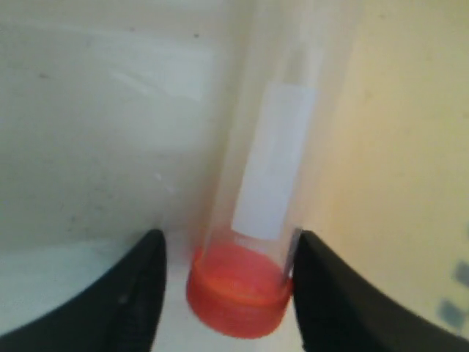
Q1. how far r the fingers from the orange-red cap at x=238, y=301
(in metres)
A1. 0.02 meters.

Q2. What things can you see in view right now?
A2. I can see a clear tube-like object with an orange-red end and a pale strip, two dark gripper fingers, a pale surface, and a yellowish area with dark spots.

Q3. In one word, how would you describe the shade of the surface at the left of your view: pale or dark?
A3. Pale

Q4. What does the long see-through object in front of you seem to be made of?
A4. It seems to be made of clear plastic.

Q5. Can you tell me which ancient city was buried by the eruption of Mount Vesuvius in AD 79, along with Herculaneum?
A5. Pompeii

